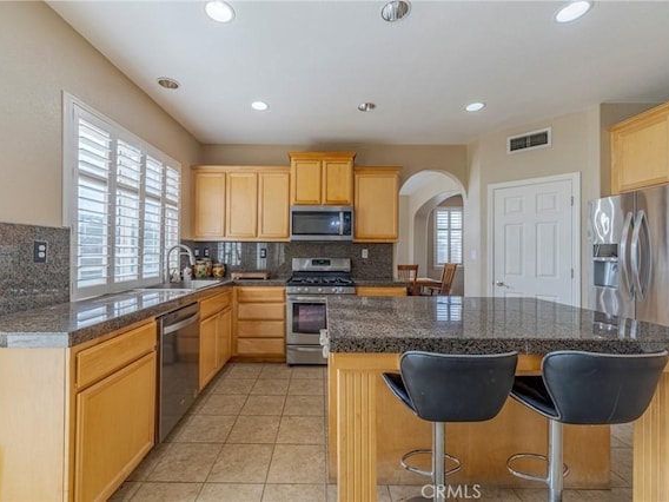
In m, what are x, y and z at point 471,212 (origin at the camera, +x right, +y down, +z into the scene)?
(1.73, -0.49, 4.28)

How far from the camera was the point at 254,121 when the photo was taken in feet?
11.4

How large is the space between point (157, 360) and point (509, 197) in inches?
149

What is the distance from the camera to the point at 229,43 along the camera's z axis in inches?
83.6

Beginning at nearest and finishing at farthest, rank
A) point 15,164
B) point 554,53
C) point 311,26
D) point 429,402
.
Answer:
point 429,402 → point 15,164 → point 311,26 → point 554,53

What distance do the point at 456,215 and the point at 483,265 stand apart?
528 centimetres

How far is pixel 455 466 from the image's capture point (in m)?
1.81

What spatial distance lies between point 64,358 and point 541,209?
4101 mm

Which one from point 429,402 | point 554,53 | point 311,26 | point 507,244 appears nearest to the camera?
point 429,402

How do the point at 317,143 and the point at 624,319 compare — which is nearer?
the point at 624,319

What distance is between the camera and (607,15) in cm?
202

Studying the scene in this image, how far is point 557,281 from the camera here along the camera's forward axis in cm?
348

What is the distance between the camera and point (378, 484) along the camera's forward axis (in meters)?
1.78

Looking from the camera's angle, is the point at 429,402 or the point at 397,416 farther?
the point at 397,416

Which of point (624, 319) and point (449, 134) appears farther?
point (449, 134)

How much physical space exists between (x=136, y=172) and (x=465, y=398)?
112 inches

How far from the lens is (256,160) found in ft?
14.0

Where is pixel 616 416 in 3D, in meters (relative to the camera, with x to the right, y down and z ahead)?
(0.95, 0.56, 1.17)

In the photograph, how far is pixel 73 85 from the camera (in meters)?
1.95

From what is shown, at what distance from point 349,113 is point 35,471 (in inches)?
131

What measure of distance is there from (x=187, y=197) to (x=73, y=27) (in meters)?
2.02

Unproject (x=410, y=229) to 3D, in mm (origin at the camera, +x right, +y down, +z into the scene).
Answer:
(1926, -560, 8559)

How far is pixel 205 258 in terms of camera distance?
4095 millimetres
